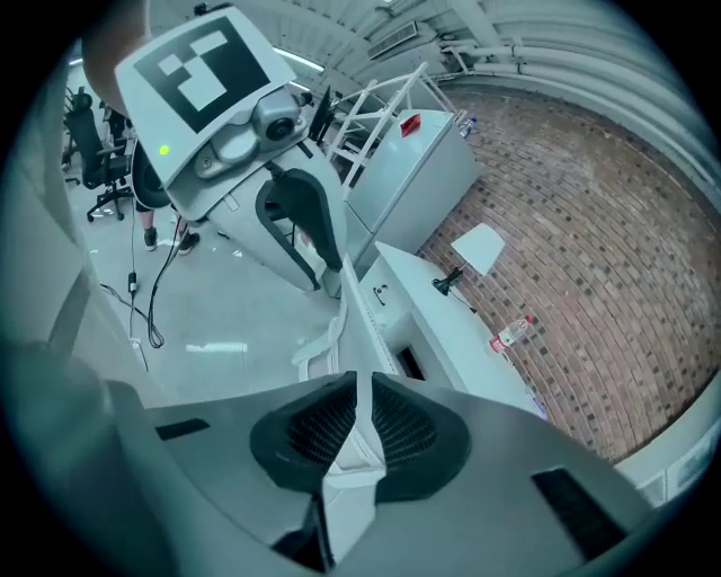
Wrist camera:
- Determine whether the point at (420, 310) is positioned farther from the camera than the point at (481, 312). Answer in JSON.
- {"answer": false}
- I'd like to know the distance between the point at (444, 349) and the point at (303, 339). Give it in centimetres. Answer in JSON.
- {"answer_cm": 85.5}
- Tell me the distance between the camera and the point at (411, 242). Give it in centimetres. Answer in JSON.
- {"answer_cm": 127.8}
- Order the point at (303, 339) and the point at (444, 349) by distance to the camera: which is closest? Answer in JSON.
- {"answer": "point at (444, 349)"}
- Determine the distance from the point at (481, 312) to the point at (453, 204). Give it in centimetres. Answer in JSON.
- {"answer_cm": 81.3}
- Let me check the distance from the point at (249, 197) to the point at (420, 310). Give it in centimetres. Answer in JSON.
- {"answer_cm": 56.2}
